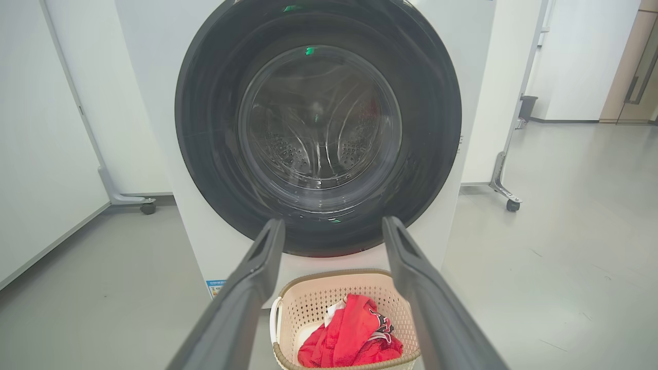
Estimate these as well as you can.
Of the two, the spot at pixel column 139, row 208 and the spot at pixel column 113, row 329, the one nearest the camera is the spot at pixel column 113, row 329.
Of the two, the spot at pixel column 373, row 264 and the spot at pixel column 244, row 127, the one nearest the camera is the spot at pixel column 244, row 127.
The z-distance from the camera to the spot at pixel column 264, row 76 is 40 cm.
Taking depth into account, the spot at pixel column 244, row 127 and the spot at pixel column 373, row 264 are 38 cm apart.
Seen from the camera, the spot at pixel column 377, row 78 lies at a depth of 40 cm.
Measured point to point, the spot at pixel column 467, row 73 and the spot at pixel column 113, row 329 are 90 cm apart.
